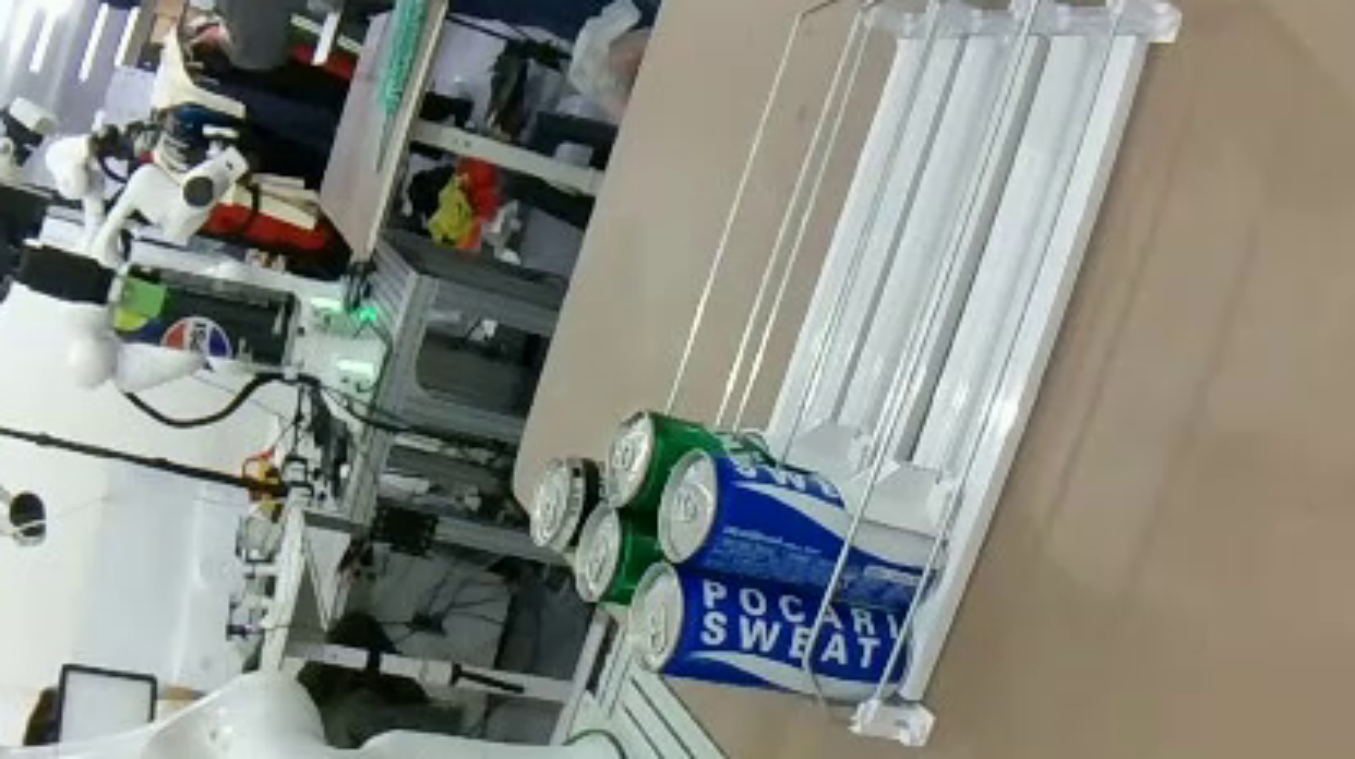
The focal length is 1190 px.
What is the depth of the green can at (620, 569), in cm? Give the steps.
Real span ≈ 4.5 cm
Edges: (620, 515), (620, 603)
Span in the image = 603 − 515 = 88 px
Distance = focal length × real span ÷ span in the image = 1190 × 4.5 ÷ 88 = 60.9 cm
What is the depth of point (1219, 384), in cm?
44.6
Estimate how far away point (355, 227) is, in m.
2.65
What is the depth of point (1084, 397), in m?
0.52
